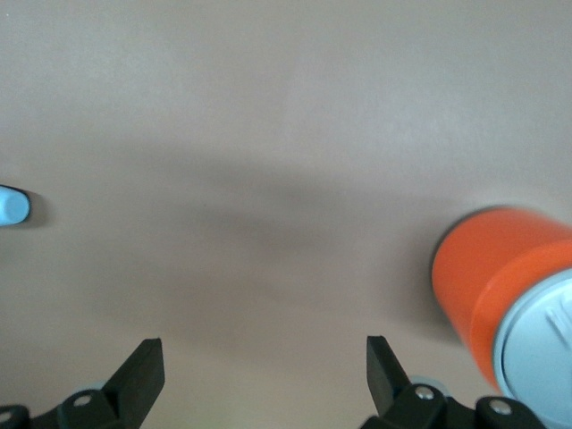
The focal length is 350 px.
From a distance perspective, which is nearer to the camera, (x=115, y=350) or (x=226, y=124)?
(x=226, y=124)

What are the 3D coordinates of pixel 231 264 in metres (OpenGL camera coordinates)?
(-0.089, -0.076, -0.549)

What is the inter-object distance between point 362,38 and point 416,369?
1.591 ft

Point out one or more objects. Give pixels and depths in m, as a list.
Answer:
- cup (12, 206): 0.551 m

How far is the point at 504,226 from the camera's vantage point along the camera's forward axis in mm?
385

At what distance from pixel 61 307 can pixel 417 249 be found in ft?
2.068

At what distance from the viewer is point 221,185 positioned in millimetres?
526

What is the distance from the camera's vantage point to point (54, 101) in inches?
21.56

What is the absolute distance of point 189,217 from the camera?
546mm

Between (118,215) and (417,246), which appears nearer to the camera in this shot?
(417,246)

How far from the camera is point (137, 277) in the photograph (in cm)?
58.7

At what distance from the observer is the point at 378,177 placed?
0.481 m

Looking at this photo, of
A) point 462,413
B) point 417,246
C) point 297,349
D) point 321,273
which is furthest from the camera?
point 297,349

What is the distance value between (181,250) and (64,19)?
0.392 m

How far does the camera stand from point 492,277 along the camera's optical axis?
0.326 meters

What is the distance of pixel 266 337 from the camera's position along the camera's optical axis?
1.852 ft

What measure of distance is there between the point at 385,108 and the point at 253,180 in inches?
8.27

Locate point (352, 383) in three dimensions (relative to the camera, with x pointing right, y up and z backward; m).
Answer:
(0.103, -0.270, -0.553)
